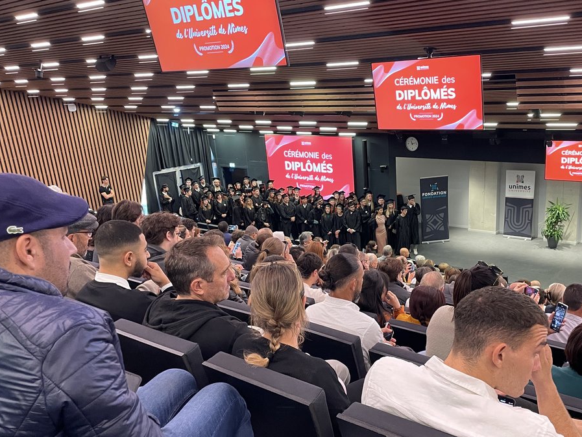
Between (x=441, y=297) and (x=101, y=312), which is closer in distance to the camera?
(x=101, y=312)

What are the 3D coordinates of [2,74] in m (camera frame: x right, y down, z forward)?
(-6.36, -3.18, 10.67)

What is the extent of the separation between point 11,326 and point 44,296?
103 mm

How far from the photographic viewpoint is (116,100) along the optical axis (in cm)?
1354

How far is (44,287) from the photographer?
1.13m

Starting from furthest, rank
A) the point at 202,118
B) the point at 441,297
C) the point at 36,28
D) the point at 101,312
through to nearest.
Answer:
the point at 202,118
the point at 36,28
the point at 441,297
the point at 101,312

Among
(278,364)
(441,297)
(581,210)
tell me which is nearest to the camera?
(278,364)

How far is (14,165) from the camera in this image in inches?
523

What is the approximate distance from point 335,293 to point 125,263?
1.31 meters

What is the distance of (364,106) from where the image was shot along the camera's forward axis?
31.9 feet

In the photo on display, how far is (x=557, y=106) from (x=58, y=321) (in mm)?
7926

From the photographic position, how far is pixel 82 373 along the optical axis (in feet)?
3.36

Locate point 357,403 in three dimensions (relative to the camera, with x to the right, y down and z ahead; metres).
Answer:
(0.21, 0.58, 1.47)

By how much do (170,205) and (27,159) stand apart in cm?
410

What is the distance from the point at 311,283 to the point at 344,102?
6.97 meters

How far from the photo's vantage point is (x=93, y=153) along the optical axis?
590 inches

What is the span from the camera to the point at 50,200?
3.94 feet

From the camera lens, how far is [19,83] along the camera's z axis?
38.8 feet

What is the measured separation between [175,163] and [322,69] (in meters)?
10.2

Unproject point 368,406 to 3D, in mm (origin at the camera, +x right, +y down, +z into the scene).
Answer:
(244, 585, 1462)

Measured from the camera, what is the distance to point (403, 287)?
5.20 metres

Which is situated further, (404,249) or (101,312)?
(404,249)

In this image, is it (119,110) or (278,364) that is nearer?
(278,364)
